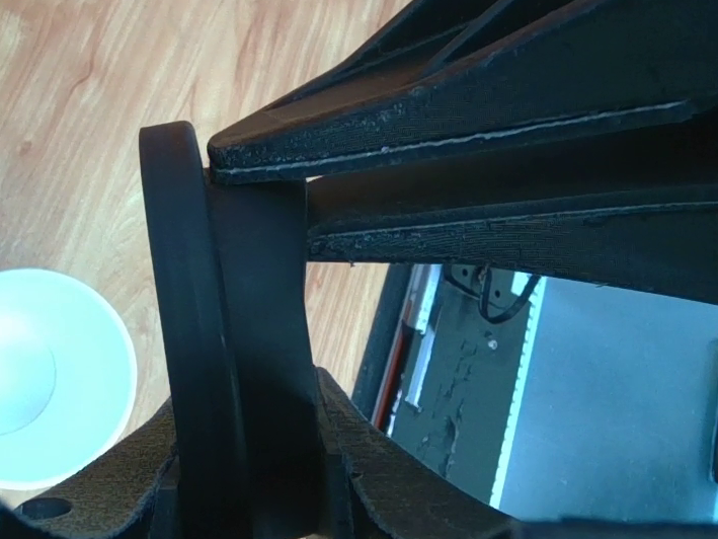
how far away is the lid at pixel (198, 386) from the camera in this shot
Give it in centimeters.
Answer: About 8.2 cm
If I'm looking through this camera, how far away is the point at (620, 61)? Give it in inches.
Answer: About 3.2 in
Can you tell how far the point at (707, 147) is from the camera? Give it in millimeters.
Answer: About 89 mm
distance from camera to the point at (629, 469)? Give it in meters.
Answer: About 0.662 m
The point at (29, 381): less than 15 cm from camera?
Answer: Nope
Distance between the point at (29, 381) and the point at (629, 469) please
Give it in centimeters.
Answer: About 56.2 cm
